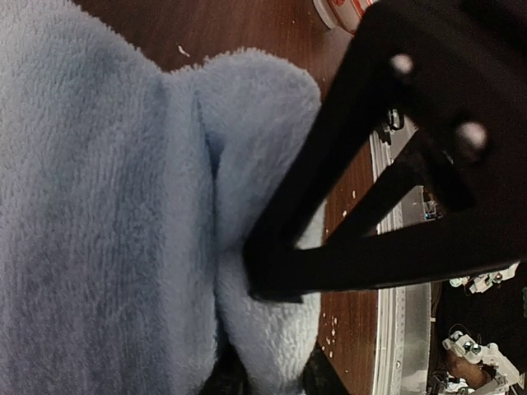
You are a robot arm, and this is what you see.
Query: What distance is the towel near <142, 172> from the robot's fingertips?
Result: 7.5cm
